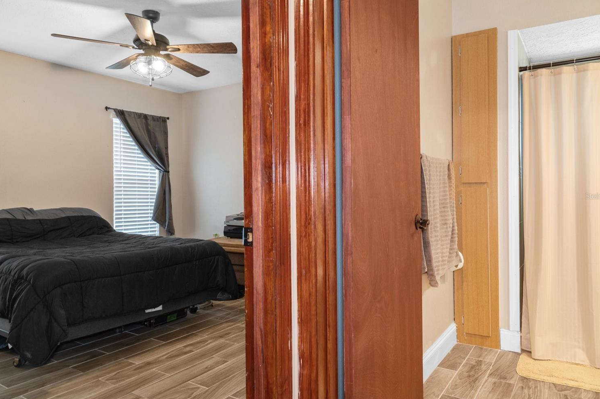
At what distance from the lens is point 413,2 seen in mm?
1700

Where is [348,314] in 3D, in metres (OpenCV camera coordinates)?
(0.14, 0.35, 1.21)

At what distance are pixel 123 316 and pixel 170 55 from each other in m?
1.92

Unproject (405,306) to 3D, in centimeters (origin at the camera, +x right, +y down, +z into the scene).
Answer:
(41, 42, 157)

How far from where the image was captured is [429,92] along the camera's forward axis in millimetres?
2168

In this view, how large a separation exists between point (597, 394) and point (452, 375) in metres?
0.65

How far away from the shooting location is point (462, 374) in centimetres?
214

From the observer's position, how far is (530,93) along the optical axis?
2.43 metres

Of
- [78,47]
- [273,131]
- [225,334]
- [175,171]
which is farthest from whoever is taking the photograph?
[175,171]

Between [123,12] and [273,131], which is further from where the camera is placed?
[123,12]

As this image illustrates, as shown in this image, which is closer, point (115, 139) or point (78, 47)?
point (78, 47)

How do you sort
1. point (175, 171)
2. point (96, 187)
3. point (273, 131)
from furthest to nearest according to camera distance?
point (175, 171) > point (96, 187) > point (273, 131)

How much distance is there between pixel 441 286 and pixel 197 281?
1.78 metres

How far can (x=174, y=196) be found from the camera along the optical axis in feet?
17.5

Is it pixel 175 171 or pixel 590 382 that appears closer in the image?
pixel 590 382

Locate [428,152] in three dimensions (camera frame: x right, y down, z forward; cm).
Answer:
(70, -25, 217)

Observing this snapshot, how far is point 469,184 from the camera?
2558mm

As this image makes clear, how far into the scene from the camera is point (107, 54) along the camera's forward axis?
3.77 m

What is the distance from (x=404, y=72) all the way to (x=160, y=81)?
13.2 feet

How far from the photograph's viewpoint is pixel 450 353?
2427 mm

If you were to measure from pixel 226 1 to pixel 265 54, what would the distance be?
2010 millimetres

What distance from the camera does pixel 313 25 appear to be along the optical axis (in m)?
1.11

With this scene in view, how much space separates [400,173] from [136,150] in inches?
164
